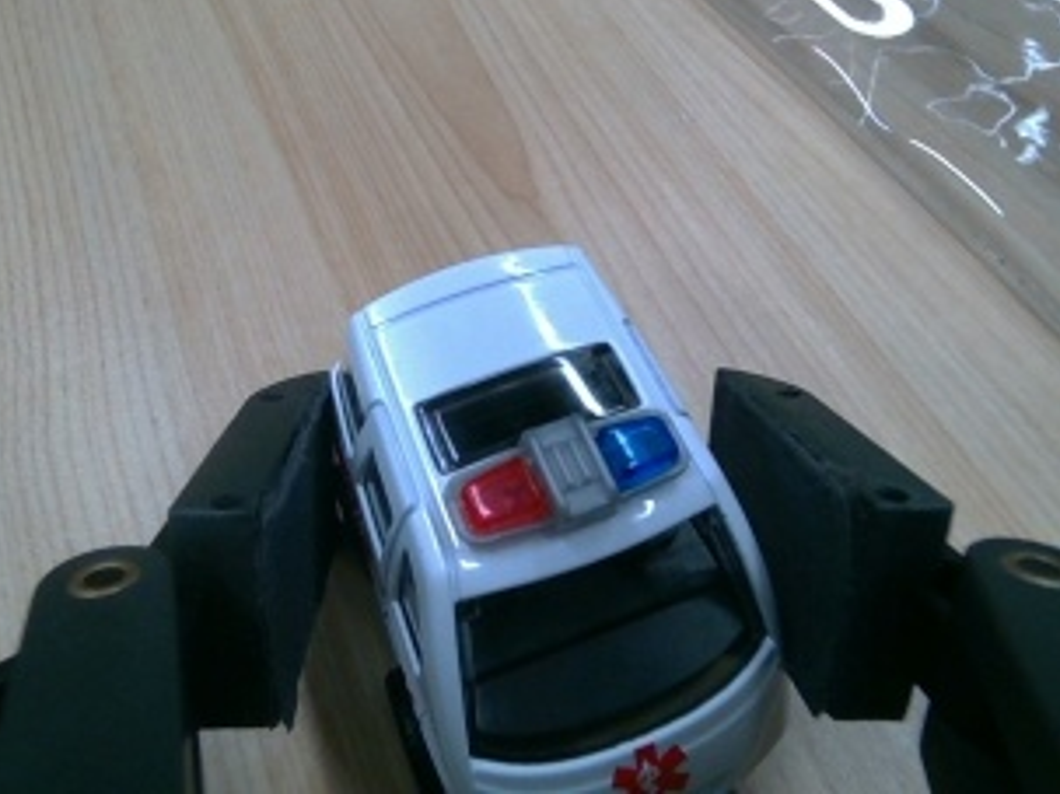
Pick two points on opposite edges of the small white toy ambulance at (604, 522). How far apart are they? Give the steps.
Actual size ≈ 3.8 cm
Endpoints: (375, 574), (734, 494)
Size in the image = √((734 − 375)² + (574 − 494)²) = 368 px
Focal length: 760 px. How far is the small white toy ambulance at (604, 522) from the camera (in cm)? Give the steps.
Distance from the camera = focal length × actual size ÷ size in the image = 760 × 3.8 ÷ 368 = 7.8 cm
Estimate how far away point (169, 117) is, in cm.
16.4
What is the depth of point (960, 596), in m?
0.06
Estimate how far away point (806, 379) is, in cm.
12.4
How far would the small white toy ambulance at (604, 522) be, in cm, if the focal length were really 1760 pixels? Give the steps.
Distance from the camera = focal length × actual size ÷ size in the image = 1760 × 3.8 ÷ 368 = 18.2 cm
